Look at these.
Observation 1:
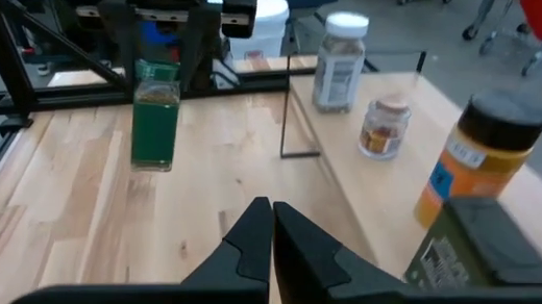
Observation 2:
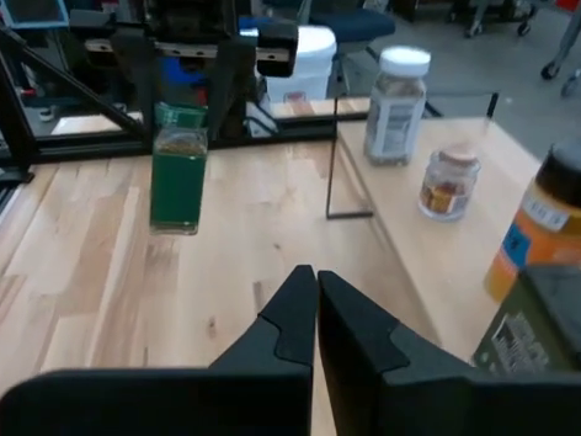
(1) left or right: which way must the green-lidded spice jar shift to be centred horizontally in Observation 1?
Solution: right
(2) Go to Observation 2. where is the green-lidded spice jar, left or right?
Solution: left
